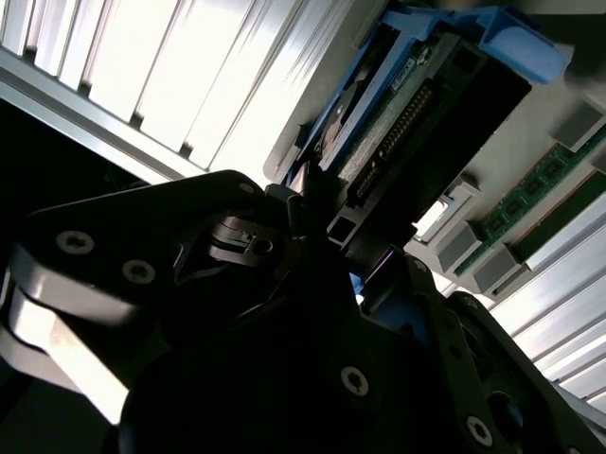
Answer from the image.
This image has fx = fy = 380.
> Taking depth into account, what's the distance between the spot at pixel 512,252 and the spot at pixel 84,357?
285 mm.
> Of the spot at pixel 75,248 and the spot at pixel 169,184, which lies nearer to the camera?
The spot at pixel 75,248.
> At what distance from the camera does the spot at pixel 84,357 appear?
67 mm.
> Find the depth of the spot at pixel 512,252.
275 mm.
> Compute the depth of the spot at pixel 220,159 in camera coordinates.
277 mm.
> What's the camera depth reading for the spot at pixel 239,223?
108 mm.
